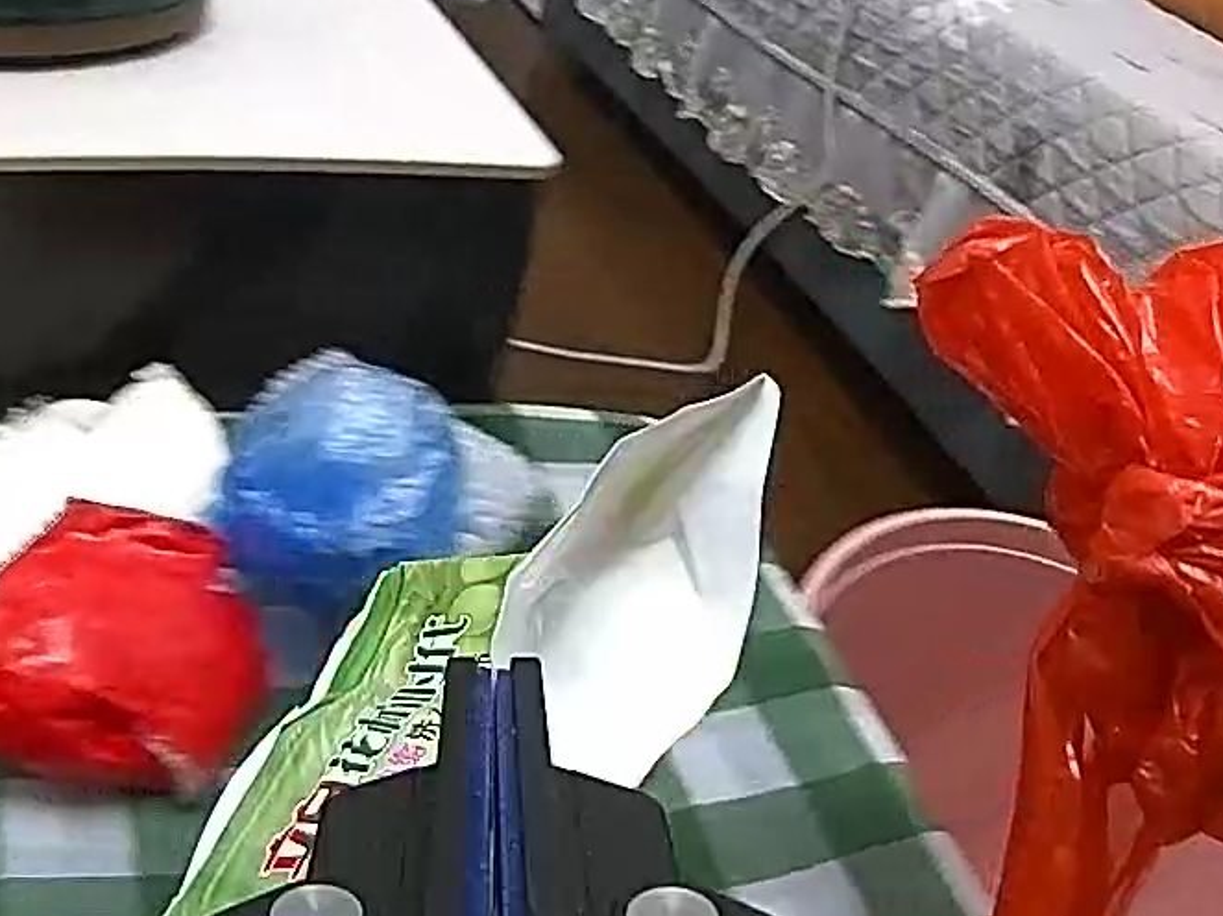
Please give distance of the pink bin at pixel (937, 663) from the small red bag at pixel (108, 639). In centimetres, please. Answer in a sentence.
Answer: In the real scene, the pink bin and the small red bag at pixel (108, 639) are separated by 40.0 centimetres, point to point.
Looking at the picture, what's the actual width of the blue bag at pixel (342, 479), in centimetres? Answer in a sentence.
Answer: The breadth of the blue bag at pixel (342, 479) is about 6.0 centimetres.
Estimate depth: the pink bin. In centimetres, please. Answer in a sentence.
Answer: The pink bin has a depth from the camera of 50.8 centimetres.
